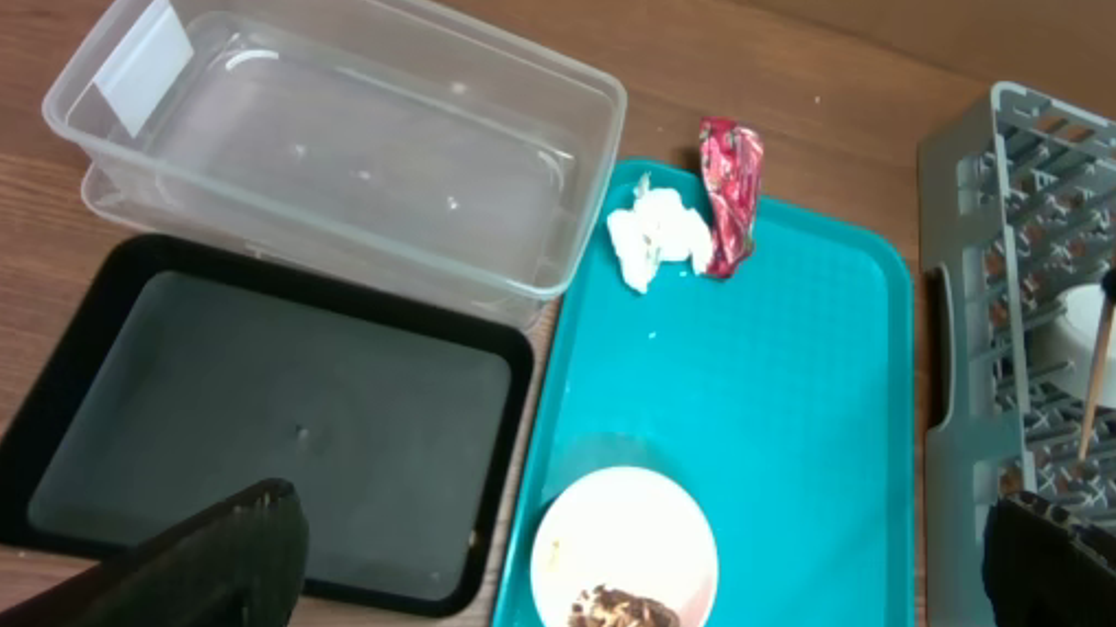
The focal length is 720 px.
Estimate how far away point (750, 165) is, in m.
0.609
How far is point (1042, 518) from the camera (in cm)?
8.4
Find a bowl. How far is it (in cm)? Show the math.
Pixel: (625, 538)
Edge pixels: (531, 563), (718, 563)
Apparent span = 718 - 531 = 187 px
Real span ≈ 12.1 cm
Depth = focal length * real span / apparent span = 720 * 12.1 / 187 = 46.6 cm
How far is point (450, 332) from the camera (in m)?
0.501
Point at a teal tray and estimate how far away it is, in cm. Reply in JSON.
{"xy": [731, 384], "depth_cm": 56.4}
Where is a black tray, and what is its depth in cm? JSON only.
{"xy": [240, 371], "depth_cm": 45.9}
